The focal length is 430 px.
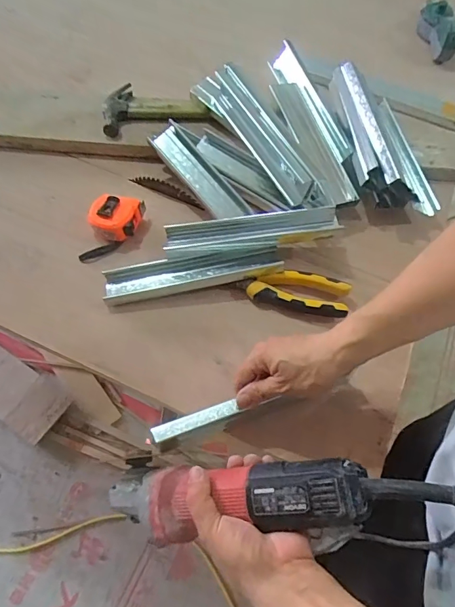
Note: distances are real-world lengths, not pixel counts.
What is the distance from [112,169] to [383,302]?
0.483m

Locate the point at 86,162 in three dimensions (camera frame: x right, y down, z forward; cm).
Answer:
(-22.4, -22.4, 68.5)

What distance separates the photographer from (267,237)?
23.64 inches

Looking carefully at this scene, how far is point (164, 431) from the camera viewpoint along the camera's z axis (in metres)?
0.445

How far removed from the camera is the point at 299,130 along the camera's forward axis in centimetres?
65.3

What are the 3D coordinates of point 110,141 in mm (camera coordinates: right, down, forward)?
(-183, -254, 676)

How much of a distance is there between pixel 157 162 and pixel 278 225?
0.232 m

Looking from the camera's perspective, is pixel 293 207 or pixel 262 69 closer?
pixel 293 207

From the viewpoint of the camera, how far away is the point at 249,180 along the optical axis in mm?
650

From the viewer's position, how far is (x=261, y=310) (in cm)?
57.7

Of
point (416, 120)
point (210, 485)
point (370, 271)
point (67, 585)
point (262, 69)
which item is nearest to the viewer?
point (210, 485)

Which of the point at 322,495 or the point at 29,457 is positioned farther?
the point at 29,457

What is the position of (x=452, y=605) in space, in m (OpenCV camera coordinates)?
(0.190, 0.256, 0.366)

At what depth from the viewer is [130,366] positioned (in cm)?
52.6

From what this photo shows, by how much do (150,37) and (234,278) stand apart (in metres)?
0.560

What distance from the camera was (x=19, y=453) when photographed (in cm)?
117.5

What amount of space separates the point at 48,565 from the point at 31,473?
0.229 metres

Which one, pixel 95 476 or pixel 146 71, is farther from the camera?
pixel 95 476

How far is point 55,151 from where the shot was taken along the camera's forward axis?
683 millimetres

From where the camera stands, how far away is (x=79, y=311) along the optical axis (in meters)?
0.561

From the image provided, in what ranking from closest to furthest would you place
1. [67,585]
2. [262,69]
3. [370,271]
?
[370,271] < [262,69] < [67,585]

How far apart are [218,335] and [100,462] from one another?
0.816 meters

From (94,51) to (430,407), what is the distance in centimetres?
126.8
